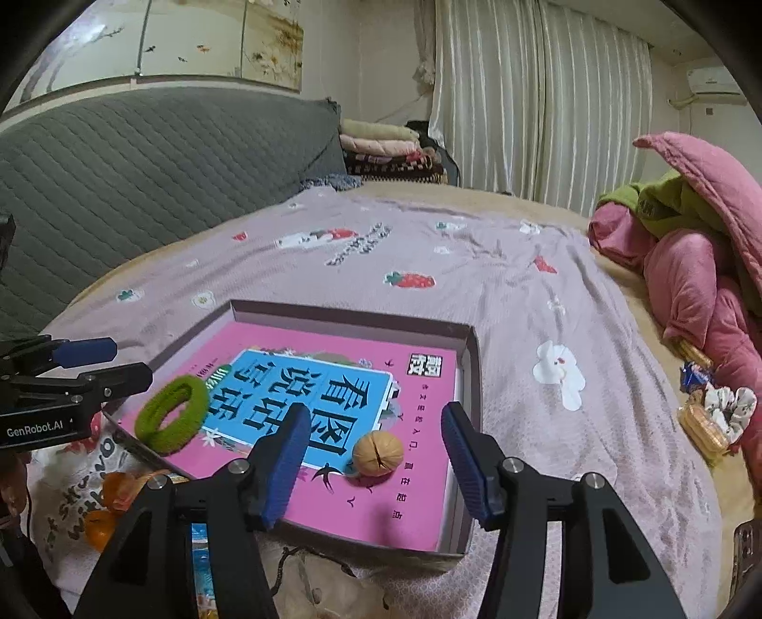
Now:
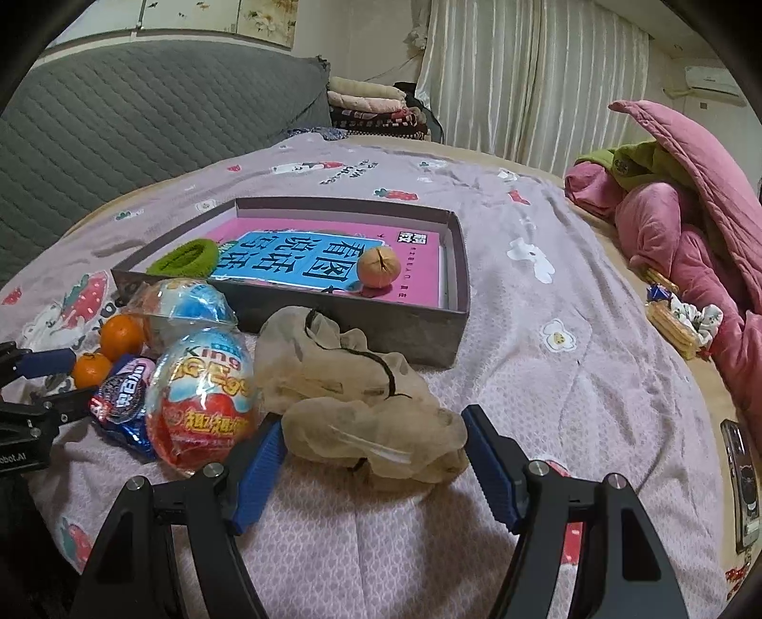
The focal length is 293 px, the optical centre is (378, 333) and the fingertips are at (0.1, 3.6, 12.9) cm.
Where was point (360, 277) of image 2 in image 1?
[357, 464]
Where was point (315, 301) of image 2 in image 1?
[305, 540]
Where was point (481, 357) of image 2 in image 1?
[479, 570]
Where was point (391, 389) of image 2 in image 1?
out of view
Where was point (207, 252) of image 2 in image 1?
[195, 401]
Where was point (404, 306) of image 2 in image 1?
[400, 548]
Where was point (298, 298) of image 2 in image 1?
[286, 536]
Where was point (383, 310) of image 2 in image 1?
[373, 551]
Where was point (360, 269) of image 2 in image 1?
[356, 461]
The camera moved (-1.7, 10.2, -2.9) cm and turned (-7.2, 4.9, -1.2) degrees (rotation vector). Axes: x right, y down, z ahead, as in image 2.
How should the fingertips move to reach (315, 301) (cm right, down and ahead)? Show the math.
In image 1: (305, 540)
Lens distortion: too large to triangulate
Estimated depth ≈ 15.8 cm
Right of the camera = (x − centre x) × depth / focal length = (315 − 378) × 15.8 / 293 = -3.4 cm
Down from the camera = (y − centre y) × depth / focal length = (301 − 333) × 15.8 / 293 = -1.7 cm
From the fingertips = (right, down, depth) − fingertips = (-3.4, -1.7, 15.8) − (0.1, 3.6, 12.9) = (-3.5, -5.3, 2.9) cm
Between the fingers? no
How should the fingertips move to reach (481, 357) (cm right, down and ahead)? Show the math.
In image 1: (479, 570)
Lens distortion: too large to triangulate
Estimated depth ≈ 16.7 cm
Right of the camera ≈ 6.2 cm
Down from the camera ≈ 1.5 cm
From the fingertips = (right, down, depth) − fingertips = (6.2, 1.5, 16.7) − (0.1, 3.6, 12.9) = (6.1, -2.1, 3.8) cm
Between the fingers? no
